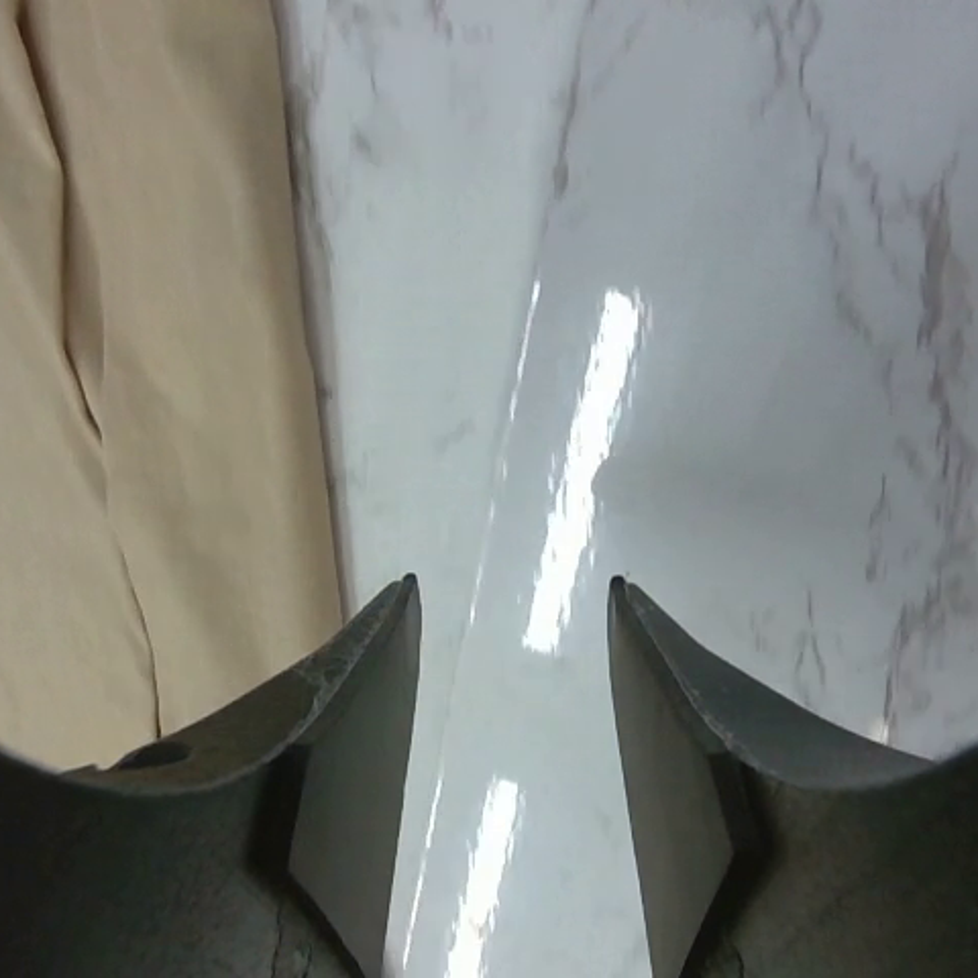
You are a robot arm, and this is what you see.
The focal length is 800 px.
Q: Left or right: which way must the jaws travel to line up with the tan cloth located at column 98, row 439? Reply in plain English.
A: To center on the tan cloth, the arm must translate left.
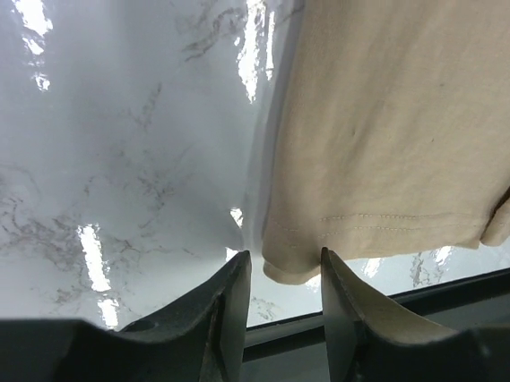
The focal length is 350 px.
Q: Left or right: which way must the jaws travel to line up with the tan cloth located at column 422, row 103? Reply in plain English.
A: To center on the tan cloth, the arm must translate right.
